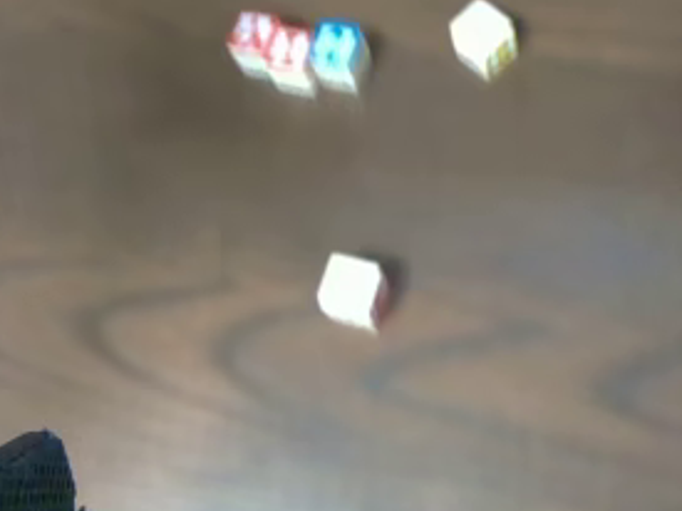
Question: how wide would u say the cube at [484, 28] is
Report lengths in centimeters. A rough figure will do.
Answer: 5

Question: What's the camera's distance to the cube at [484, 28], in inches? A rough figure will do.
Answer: 21

